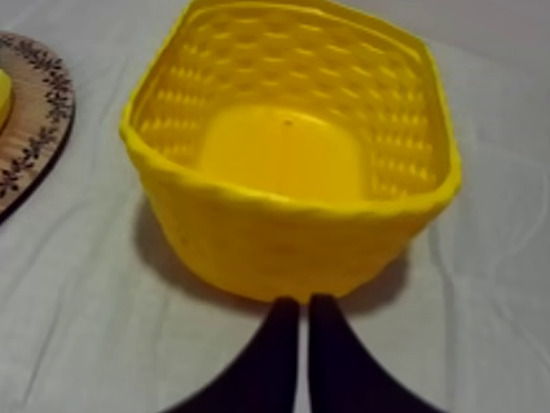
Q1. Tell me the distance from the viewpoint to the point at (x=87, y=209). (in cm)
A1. 33.1

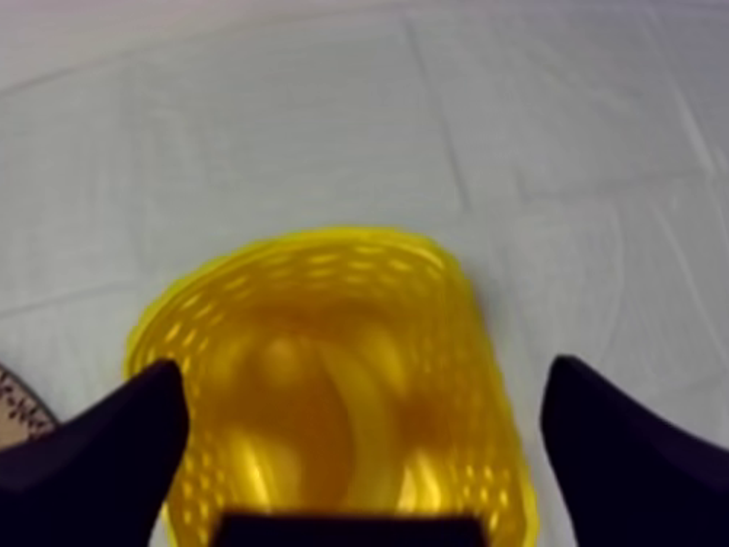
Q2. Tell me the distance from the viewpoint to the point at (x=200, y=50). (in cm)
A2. 42.4

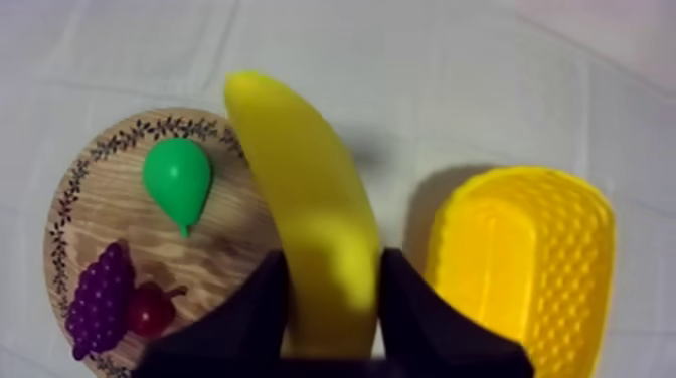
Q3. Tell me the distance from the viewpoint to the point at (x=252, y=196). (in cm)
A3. 35.7

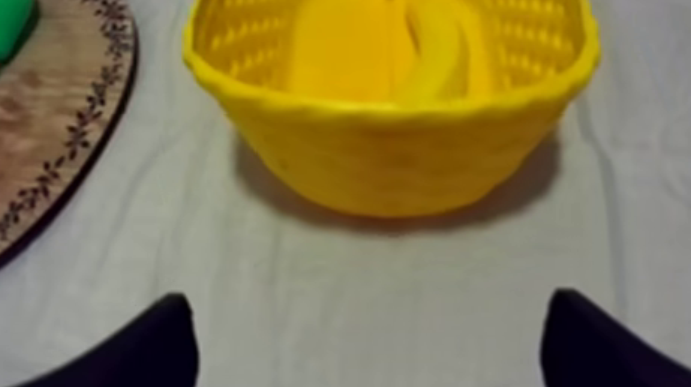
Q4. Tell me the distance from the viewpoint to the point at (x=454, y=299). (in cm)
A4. 28.0

